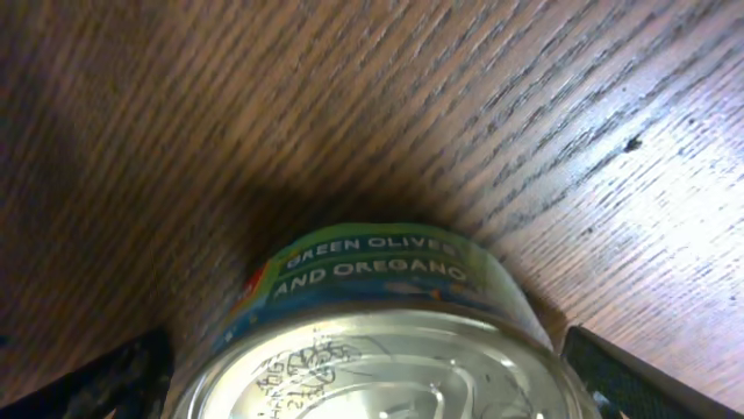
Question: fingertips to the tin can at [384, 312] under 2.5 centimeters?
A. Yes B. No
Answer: B

